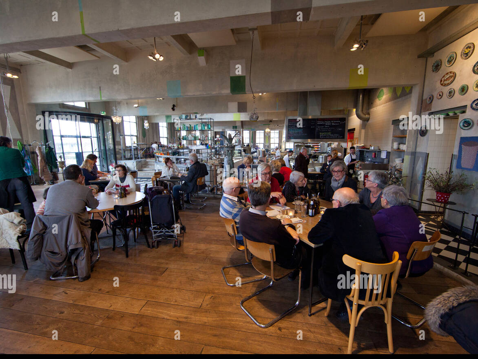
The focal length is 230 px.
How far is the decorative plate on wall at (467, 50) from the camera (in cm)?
393.4
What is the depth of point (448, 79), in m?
4.375
